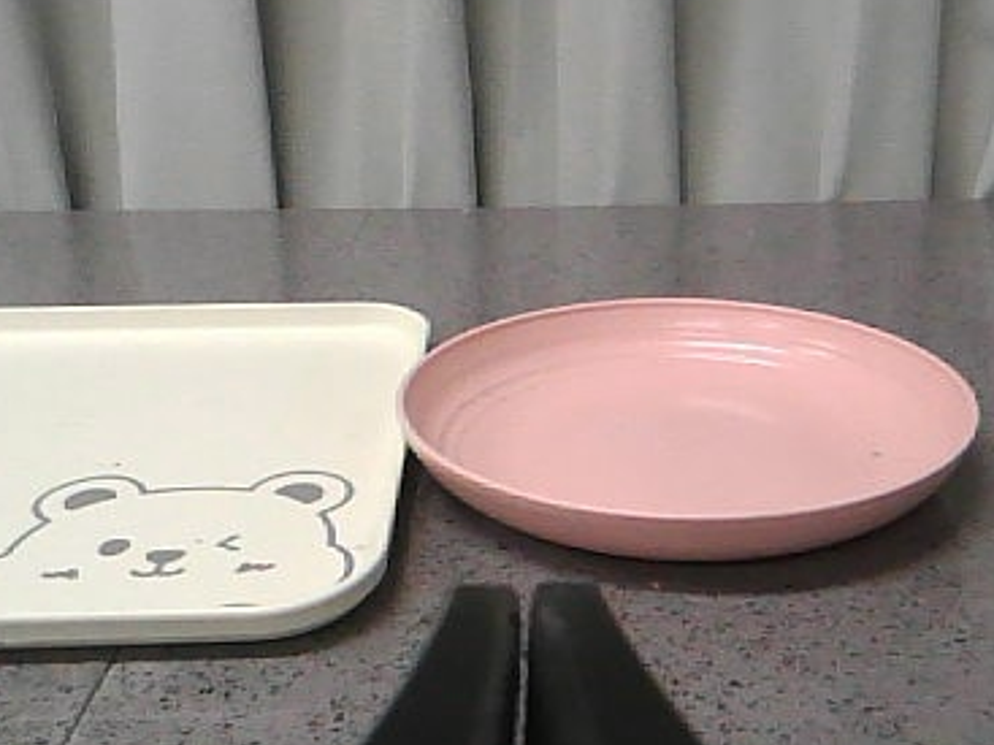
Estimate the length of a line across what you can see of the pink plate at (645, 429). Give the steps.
True size ≈ 18.6 cm
Opposite edges: (407, 429), (976, 429)
Apparent size = 976 − 407 = 569 px
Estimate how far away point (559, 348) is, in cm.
54.1
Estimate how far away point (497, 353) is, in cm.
52.6
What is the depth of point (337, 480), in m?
0.458
